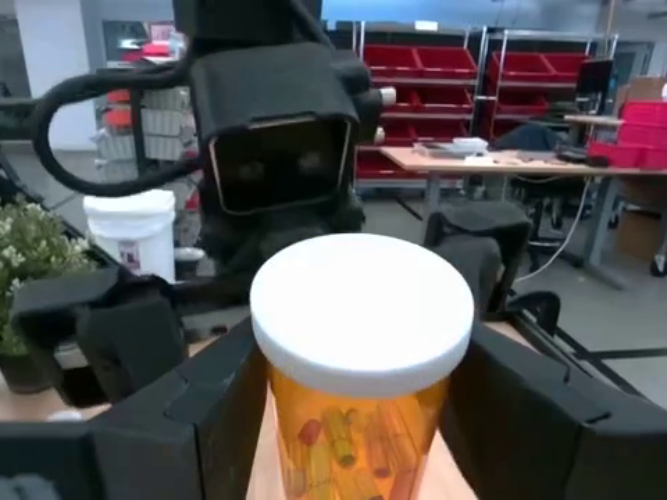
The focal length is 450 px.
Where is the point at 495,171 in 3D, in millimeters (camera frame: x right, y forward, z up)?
(887, 2531, 432)

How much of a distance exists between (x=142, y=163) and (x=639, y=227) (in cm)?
332.3

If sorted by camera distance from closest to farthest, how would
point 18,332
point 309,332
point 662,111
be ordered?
point 309,332, point 18,332, point 662,111

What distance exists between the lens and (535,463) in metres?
0.070

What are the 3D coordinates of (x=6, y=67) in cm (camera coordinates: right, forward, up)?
(-333.1, 437.2, 186.1)

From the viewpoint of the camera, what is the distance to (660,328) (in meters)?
2.451

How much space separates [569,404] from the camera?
0.210ft

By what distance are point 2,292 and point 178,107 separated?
2.167 m

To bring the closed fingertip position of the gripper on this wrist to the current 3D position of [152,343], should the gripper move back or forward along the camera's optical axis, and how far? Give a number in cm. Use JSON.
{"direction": "forward", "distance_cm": 2.4}

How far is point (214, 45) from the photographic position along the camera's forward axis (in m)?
0.175

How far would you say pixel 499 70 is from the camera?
421.5 centimetres

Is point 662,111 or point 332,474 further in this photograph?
point 662,111

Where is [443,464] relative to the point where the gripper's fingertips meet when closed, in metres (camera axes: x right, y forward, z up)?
(0.102, 0.330, -0.189)

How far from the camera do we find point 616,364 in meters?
2.123

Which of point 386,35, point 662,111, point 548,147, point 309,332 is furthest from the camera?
point 386,35

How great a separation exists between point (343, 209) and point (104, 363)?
97mm

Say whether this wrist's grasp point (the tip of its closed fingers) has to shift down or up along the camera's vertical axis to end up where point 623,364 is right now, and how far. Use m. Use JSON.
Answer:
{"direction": "down", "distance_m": 0.508}

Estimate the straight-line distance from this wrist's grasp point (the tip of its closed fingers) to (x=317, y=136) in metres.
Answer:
0.067

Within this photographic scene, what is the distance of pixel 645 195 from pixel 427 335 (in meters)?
3.644

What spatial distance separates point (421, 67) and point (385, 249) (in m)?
4.306

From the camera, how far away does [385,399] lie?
0.267ft

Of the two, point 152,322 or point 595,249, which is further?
point 595,249

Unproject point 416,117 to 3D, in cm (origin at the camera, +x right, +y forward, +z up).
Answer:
(75.6, 421.1, 122.5)

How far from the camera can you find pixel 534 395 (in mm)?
69

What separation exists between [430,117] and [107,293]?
4.380m

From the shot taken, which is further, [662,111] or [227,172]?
[662,111]

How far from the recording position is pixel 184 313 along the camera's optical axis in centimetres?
15.7
